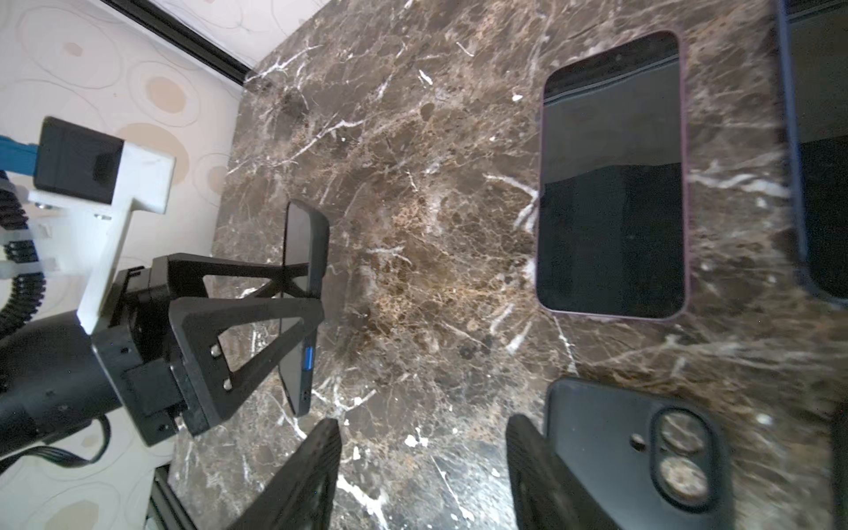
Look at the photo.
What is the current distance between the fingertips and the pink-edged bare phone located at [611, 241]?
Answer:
5.4 in
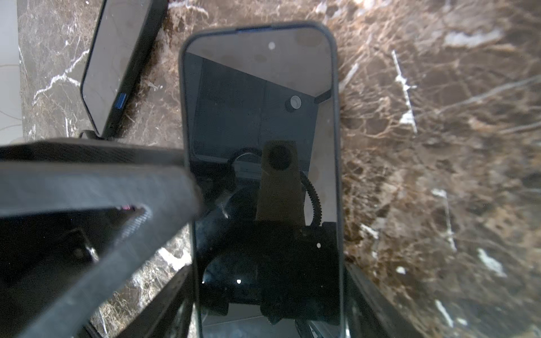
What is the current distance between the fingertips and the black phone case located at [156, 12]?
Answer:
7.5 in
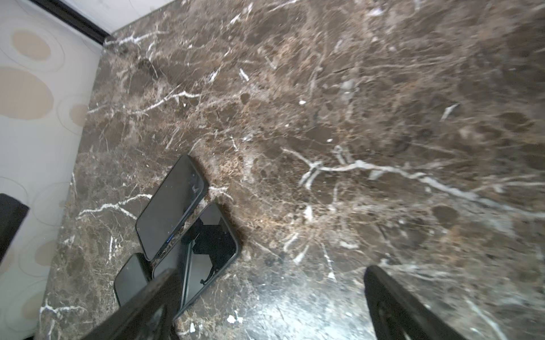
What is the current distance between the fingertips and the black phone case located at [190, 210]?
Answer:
8.0 in
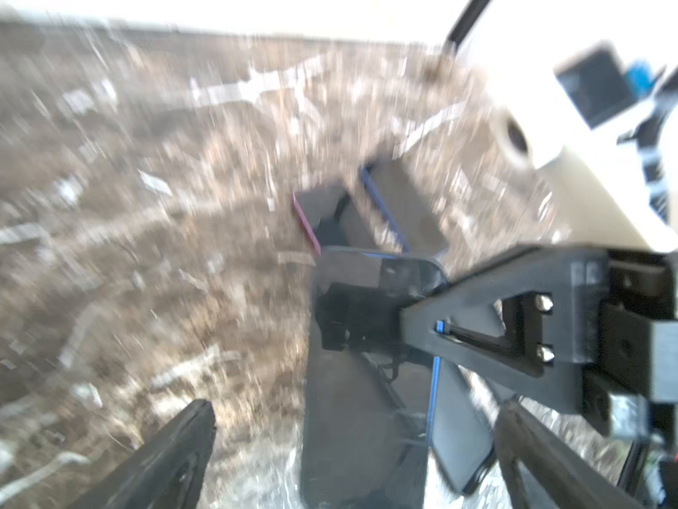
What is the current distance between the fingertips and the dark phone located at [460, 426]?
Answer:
9.8 in
